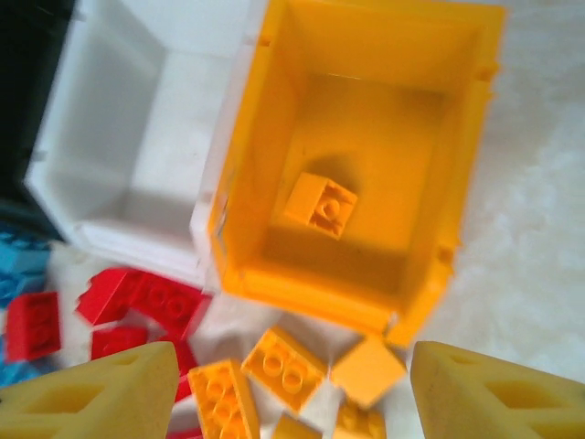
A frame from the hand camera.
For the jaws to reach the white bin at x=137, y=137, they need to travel 12 cm left, 1 cm up and 22 cm forward.
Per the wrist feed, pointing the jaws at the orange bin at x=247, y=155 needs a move up.
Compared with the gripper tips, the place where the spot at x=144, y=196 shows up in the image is higher.
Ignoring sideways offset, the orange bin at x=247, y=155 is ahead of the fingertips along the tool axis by 12 cm.
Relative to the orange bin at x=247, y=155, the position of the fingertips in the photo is lower.
